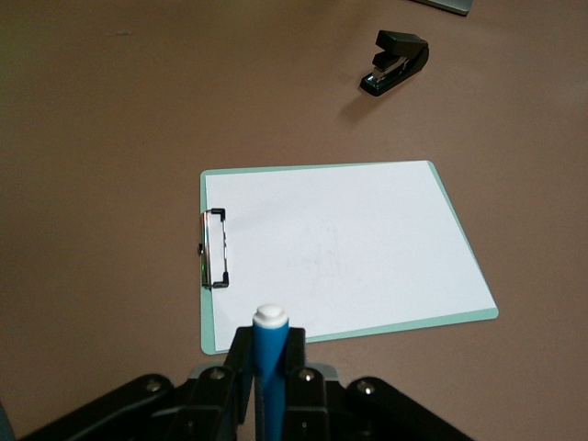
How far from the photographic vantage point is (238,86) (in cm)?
53.7

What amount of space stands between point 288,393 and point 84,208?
37.9 centimetres

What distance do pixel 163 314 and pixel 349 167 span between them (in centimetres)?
28.6

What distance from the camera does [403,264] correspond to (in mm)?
398

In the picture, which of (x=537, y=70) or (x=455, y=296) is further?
(x=537, y=70)

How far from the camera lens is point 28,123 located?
45.7cm

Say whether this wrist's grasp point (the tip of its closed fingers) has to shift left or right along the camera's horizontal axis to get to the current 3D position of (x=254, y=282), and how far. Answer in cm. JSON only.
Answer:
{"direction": "left", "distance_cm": 3.3}

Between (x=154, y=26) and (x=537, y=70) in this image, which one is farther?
(x=537, y=70)

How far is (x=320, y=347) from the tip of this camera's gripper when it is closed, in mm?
191

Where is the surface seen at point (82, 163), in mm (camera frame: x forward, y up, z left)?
(431, 72, 262)

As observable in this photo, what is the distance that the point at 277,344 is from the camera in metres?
0.149

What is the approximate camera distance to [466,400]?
1.077 ft

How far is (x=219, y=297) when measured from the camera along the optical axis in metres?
0.355

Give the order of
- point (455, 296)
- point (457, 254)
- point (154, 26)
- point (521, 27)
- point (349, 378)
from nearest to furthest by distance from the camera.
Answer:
point (349, 378), point (455, 296), point (457, 254), point (154, 26), point (521, 27)

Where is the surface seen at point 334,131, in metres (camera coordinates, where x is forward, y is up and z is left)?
(0.504, 0.128, -0.054)

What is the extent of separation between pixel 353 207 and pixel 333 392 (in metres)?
0.331

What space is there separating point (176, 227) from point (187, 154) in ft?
0.359

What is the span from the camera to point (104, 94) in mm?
501

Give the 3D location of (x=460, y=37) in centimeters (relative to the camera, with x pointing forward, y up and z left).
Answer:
(68.3, 35.9, -31.9)

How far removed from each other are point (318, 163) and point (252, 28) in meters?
0.329

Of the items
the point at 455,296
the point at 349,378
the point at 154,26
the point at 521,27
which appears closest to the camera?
the point at 349,378

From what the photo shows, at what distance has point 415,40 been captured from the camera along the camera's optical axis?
1.762 feet

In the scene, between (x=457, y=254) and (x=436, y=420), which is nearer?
(x=436, y=420)

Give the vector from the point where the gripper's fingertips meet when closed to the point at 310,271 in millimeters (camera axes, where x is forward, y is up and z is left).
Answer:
(217, 7, -25)

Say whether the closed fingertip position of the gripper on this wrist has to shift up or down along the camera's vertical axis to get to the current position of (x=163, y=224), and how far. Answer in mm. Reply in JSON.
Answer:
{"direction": "up", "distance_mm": 57}

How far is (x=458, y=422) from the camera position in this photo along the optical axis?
318 millimetres

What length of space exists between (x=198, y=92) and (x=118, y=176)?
7.15 inches
